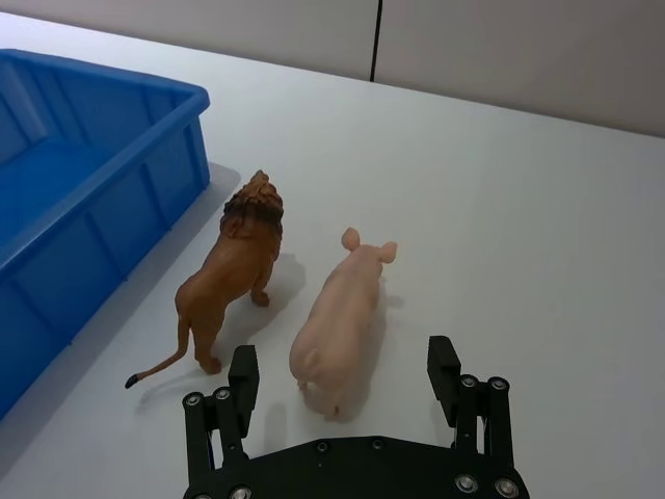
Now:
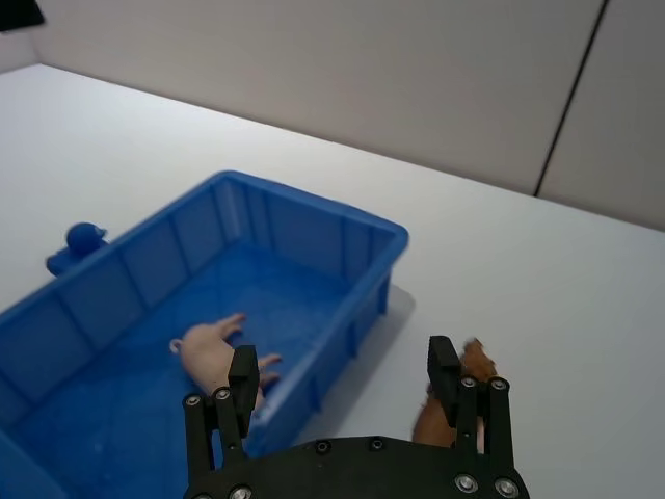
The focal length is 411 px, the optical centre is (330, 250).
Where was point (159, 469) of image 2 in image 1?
out of view
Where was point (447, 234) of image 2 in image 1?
[280, 118]
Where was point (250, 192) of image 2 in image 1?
[38, 74]
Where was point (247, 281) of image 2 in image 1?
[55, 176]
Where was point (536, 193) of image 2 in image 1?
[372, 78]
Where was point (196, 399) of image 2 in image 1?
on the gripper
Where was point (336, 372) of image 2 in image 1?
[144, 241]
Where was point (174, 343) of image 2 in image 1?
out of view
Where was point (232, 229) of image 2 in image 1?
[33, 125]
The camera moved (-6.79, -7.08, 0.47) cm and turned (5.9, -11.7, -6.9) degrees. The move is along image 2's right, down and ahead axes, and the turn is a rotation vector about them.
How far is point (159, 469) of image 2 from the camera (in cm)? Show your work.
In image 1: out of view, so can't triangulate
Depth ≈ 23.6 cm
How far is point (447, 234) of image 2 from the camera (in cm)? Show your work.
In image 1: (280, 118)
Lens distortion: small
Without the rotation = (280, 118) rotated by (-5.9, 11.7, 6.9) degrees = (378, 164)
Parallax in y = 164 - 234 = -70 px
Pixels from centre = 164 - 250 = -86 px
Depth = (focal length × move down - pixels from centre × move ahead) / parallax = (411 × (-7.08) - (-86) × 0.47) / (-70) = (-2909.88 - (-40.42)) / (-70) = -2869.46 / (-70) = 41.0 cm
